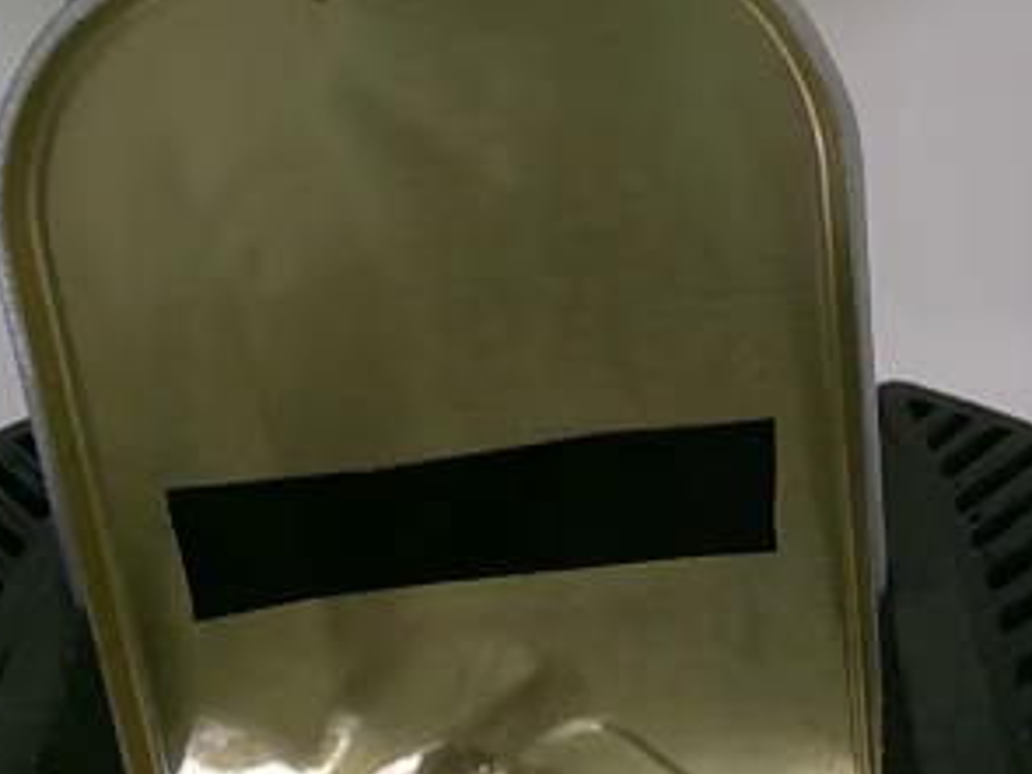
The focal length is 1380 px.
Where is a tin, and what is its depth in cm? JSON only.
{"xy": [428, 246], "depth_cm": 9.1}
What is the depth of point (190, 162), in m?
0.090
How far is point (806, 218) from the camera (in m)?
0.092
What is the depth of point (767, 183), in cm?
9.2
